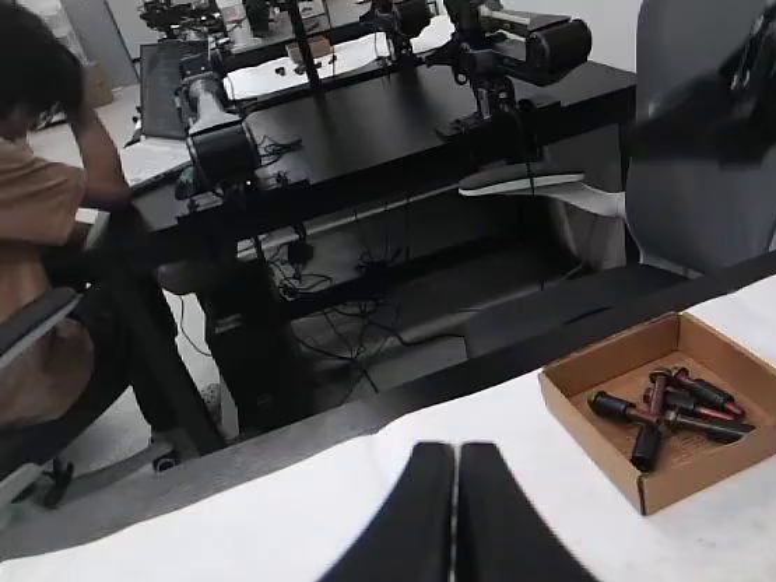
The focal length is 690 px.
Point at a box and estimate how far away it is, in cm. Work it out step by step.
Pixel: (699, 474)
Edges: (583, 448), (763, 360)
Size in the image = sqrt((763 - 583)^2 + (448 - 360)^2) = 200 px
Real size ≈ 15.9 cm
Distance = focal length * real size / size in the image = 690 * 15.9 / 200 = 54.9 cm
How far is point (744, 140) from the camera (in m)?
0.342
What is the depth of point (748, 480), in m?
0.508
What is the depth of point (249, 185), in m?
1.330
